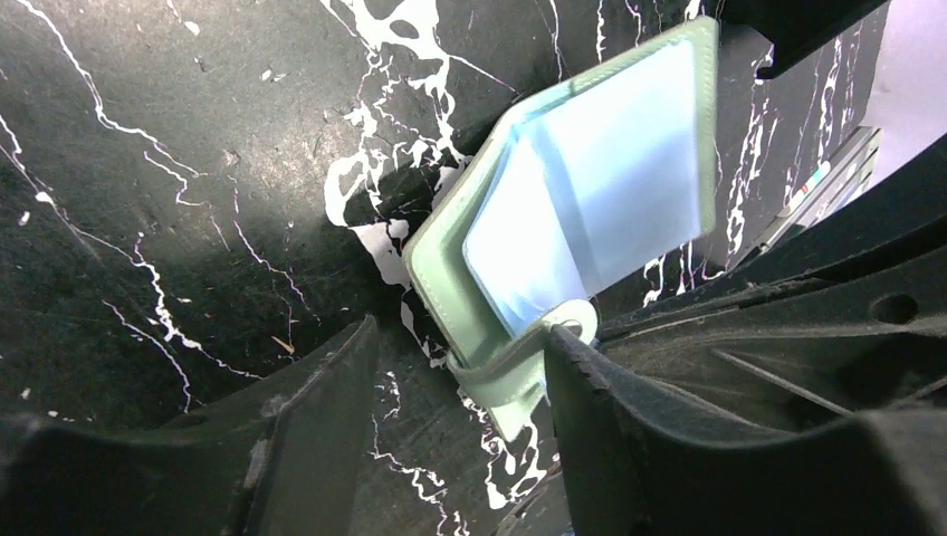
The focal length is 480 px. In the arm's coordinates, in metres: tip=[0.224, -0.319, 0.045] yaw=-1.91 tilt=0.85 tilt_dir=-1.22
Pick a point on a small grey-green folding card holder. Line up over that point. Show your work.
Small grey-green folding card holder: at (495, 321)
Spot straight below the gripper: (456, 329)
Error right in the image ≈ 0.018 m
Error up in the image ≈ -0.003 m
Image right, in the arm's axes = (cos(yaw), sin(yaw)) = (cos(-1.91), sin(-1.91)) = (-0.333, -0.943)
Image up, in the arm's axes = (-sin(yaw), cos(yaw)) = (0.943, -0.333)
Move = error right × image right + error up × image up = 0.018 × (-0.333, -0.943) + (-0.003) × (0.943, -0.333) = (-0.009, -0.016) m
New position = tip + move = (0.224, -0.319) + (-0.009, -0.016) = (0.215, -0.335) m
Distance to move = √((-0.009)² + (-0.016)²) = 0.018 m
Lined up already (within 0.02 m)? 0.018 < 0.02, so yes
